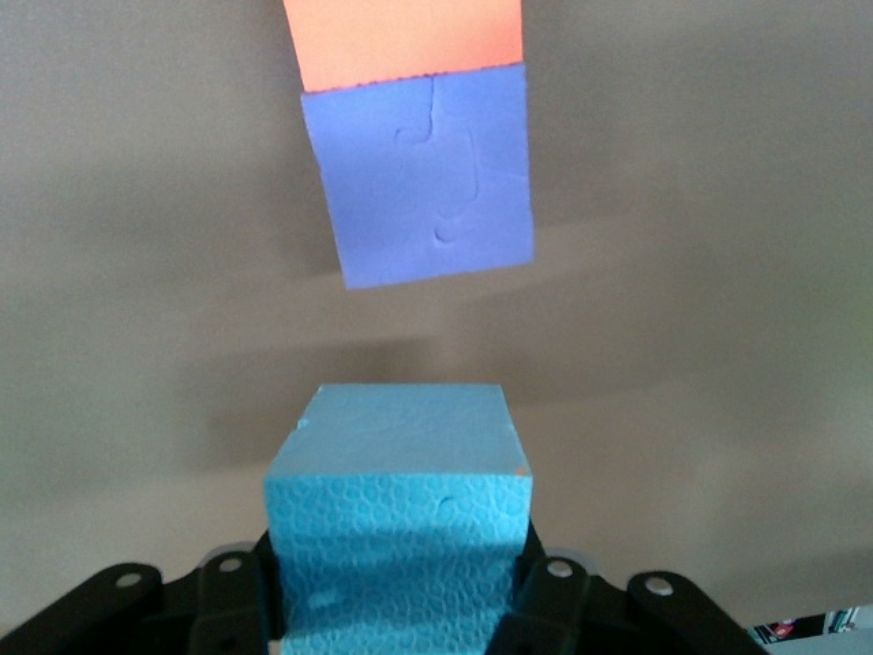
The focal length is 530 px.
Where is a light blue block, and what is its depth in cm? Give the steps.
Location: (398, 487)
Endpoints: (269, 519), (528, 519)
Apparent size = 528 - 269 = 259 px
Real size ≈ 5.7 cm
Depth = focal length × real size / apparent size = 530 × 5.7 / 259 = 11.7 cm
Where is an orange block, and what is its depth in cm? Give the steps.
Location: (349, 41)
Endpoints: (295, 45), (521, 45)
Apparent size = 521 - 295 = 226 px
Real size ≈ 5.8 cm
Depth = focal length × real size / apparent size = 530 × 5.8 / 226 = 13.6 cm
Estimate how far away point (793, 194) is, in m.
0.229
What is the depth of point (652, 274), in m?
0.244
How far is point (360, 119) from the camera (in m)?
0.143
